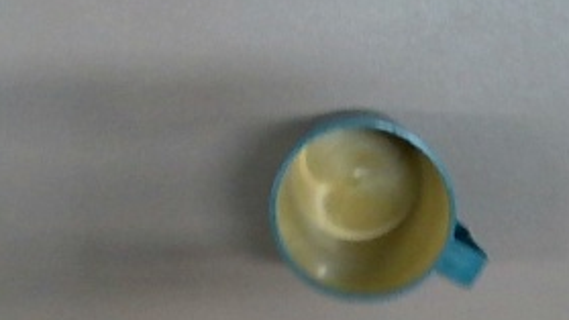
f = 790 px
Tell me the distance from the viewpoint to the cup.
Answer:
around 45.0 cm
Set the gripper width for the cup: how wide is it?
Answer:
around 9.7 cm
